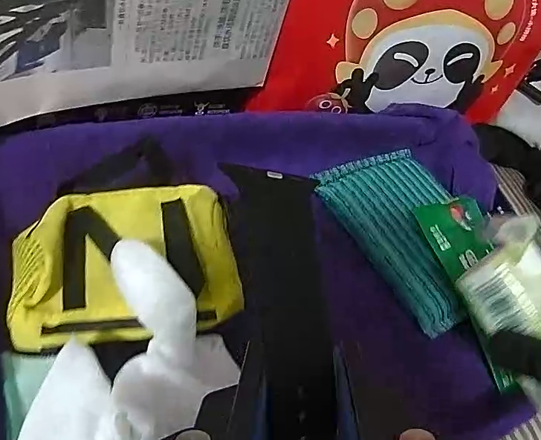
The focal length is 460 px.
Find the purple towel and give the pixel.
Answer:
(367, 337)

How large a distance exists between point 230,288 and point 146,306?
0.126 ft

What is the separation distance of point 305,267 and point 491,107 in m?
0.316

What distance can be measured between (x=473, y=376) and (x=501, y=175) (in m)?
0.217

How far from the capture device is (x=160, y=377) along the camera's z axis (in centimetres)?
16.3

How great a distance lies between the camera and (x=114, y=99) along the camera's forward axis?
0.227 meters

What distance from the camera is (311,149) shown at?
280 mm

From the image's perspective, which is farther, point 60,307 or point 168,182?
point 168,182

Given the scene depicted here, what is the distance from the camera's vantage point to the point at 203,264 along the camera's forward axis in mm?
196

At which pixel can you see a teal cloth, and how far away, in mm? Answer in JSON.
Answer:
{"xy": [383, 235], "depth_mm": 251}

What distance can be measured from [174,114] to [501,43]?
9.44 inches

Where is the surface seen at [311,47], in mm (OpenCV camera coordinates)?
(23, -103, 258)

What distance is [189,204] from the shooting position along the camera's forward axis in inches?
8.37

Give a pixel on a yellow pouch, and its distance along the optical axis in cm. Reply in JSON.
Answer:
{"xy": [108, 299], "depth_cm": 18.4}

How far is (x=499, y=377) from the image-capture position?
0.711ft

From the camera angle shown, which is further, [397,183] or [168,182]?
[397,183]

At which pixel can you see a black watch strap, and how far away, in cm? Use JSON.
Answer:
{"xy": [282, 316], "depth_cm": 11.5}

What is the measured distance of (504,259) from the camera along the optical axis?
6.41 inches

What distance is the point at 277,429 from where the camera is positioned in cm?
10.4

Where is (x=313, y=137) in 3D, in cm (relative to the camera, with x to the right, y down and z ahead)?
(2.6, -5.1, 27.8)
